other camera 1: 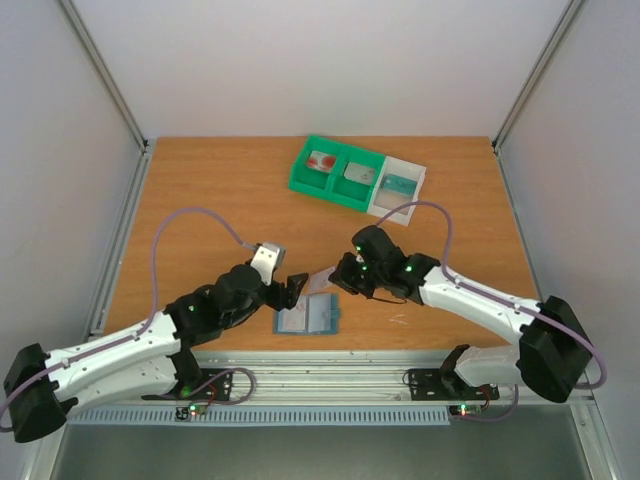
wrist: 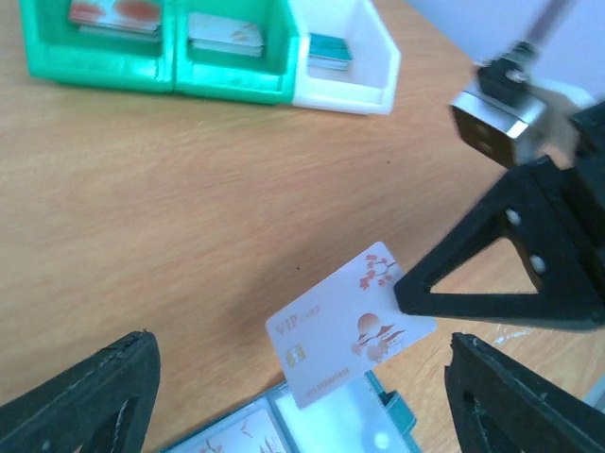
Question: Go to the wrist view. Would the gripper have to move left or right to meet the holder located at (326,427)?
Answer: right

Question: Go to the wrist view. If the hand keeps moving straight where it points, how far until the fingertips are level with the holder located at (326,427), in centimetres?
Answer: 8.1

